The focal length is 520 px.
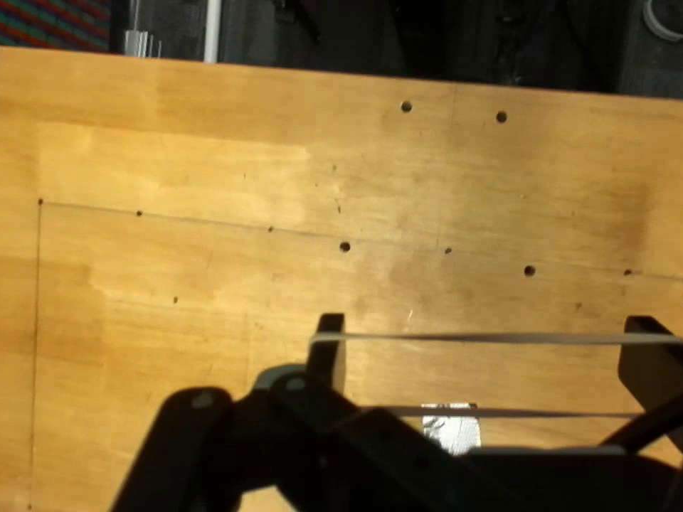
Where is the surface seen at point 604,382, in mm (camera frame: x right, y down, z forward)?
(221, 107, 422)

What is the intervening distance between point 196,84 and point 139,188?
0.109m

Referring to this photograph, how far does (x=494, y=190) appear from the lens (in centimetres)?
43.3

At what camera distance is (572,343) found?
1.394 feet

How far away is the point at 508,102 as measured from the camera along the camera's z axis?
427mm

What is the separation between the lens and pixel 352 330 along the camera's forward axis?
1.533 ft

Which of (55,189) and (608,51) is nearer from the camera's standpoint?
(55,189)

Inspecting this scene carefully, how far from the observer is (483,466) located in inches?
3.55

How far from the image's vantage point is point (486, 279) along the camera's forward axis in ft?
1.440

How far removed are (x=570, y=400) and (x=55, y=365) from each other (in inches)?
18.95

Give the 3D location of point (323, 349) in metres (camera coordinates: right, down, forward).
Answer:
(-0.004, 0.024, 0.134)

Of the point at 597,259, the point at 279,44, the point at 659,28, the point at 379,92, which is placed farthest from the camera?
the point at 279,44

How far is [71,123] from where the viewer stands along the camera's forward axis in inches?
20.29

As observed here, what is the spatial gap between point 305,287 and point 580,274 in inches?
9.38

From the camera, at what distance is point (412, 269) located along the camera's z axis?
45.3 centimetres

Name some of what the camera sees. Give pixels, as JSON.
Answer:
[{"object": "pale rubber band", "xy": [484, 338]}]

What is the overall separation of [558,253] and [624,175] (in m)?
0.082

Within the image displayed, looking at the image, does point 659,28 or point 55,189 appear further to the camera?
point 659,28
